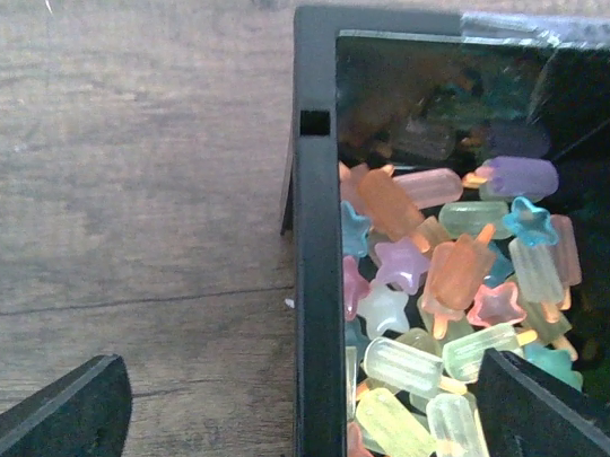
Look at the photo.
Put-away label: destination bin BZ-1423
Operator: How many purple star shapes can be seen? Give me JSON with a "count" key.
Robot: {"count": 1}
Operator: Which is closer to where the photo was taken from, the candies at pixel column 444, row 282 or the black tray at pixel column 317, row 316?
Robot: black tray
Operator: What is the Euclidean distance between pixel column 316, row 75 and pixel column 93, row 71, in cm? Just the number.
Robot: 13.0
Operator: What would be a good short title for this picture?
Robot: Colorful Miniatures in a Bin
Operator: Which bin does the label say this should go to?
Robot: BZ-1423
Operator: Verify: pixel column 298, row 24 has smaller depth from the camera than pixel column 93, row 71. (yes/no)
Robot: yes
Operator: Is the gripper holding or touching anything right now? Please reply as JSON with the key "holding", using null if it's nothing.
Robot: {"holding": null}
